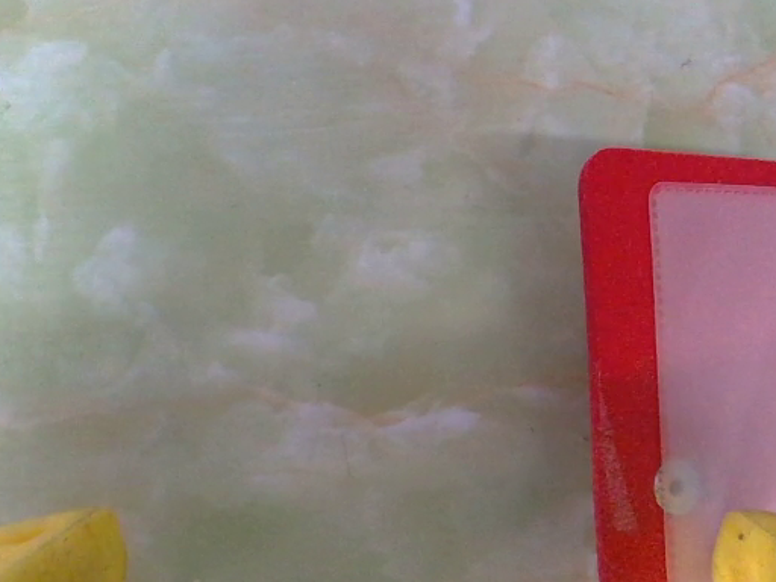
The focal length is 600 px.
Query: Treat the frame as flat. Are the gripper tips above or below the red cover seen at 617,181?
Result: below
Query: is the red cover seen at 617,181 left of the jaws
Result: no
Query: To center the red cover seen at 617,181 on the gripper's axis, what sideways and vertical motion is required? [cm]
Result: 3.7 right, then 4.0 up
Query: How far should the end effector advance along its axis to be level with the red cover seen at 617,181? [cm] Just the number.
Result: 4.4
